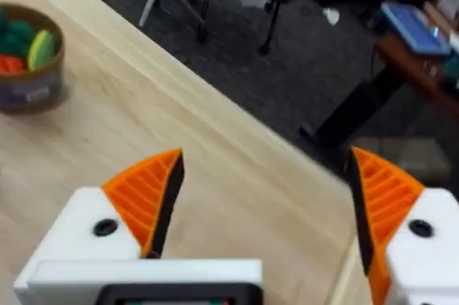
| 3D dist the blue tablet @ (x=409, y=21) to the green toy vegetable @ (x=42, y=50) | 55.9 in. |
